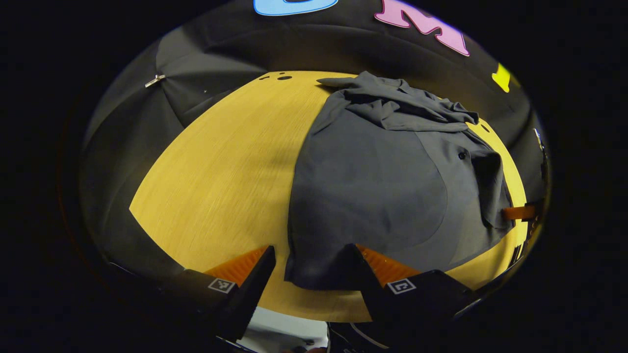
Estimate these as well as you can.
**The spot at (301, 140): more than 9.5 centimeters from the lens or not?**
yes

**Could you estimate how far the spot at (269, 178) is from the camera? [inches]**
7.1 inches

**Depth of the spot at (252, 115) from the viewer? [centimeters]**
27.6 centimeters

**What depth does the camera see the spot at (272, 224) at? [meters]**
0.146 meters

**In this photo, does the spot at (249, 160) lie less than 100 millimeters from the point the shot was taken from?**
no

